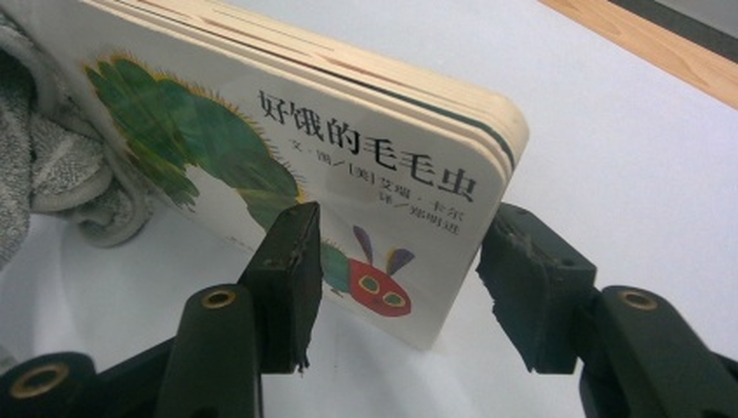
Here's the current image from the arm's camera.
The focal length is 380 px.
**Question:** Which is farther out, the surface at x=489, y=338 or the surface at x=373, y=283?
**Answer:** surface at x=489, y=338

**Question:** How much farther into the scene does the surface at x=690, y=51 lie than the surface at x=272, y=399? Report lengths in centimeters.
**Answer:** 16.8

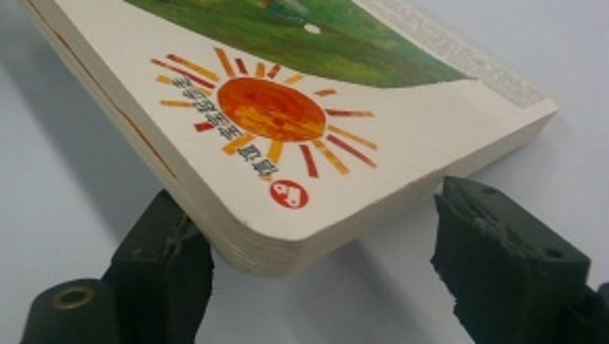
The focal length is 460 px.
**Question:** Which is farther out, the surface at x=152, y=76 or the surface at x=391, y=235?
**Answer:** surface at x=391, y=235

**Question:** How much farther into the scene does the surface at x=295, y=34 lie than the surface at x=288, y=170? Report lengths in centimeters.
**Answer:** 5.3

